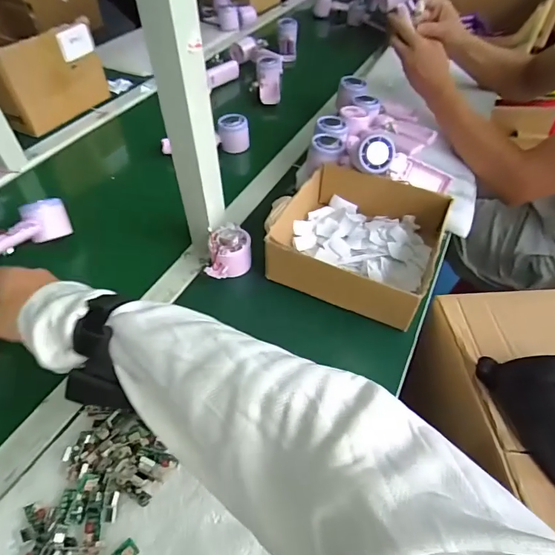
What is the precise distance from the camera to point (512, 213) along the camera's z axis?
81.4 cm

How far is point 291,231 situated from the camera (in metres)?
0.58

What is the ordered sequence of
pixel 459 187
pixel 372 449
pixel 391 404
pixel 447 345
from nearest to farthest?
pixel 372 449, pixel 391 404, pixel 447 345, pixel 459 187

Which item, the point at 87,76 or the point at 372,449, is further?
the point at 87,76

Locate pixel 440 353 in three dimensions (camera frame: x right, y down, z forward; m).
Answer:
(0.206, 0.097, 0.501)

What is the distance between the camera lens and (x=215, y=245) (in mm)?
522

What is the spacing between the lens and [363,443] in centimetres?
21.6

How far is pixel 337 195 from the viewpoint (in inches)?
24.57

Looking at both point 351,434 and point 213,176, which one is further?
point 213,176

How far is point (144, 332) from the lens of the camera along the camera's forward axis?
292 mm

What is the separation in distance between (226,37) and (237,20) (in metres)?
0.07

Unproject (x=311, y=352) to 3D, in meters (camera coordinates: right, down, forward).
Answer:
(0.048, 0.107, 0.566)

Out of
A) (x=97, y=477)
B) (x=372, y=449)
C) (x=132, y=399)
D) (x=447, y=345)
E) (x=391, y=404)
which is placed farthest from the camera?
(x=447, y=345)

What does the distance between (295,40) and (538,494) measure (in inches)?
43.45

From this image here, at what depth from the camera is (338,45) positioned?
1.26 meters

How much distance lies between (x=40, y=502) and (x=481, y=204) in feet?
2.98

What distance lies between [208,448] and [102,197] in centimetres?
83.9

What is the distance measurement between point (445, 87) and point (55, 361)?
721 mm

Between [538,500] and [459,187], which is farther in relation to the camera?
[459,187]

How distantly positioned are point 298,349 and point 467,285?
62.1cm

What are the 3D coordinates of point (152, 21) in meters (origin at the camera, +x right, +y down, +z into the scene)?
(-0.117, -0.239, 0.367)

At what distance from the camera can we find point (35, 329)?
12.72 inches

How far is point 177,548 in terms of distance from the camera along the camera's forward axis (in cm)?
33.3
